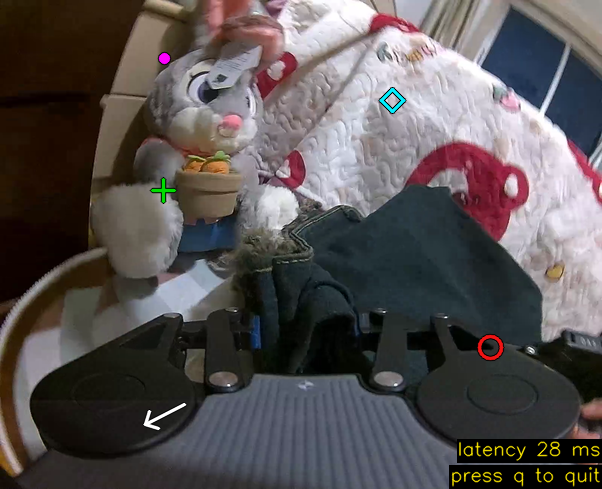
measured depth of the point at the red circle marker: 67mm
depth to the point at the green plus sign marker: 300mm
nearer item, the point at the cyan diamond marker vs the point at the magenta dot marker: the point at the magenta dot marker
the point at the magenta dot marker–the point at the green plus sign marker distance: 253mm
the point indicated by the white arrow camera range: 41mm
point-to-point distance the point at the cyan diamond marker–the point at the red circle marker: 482mm
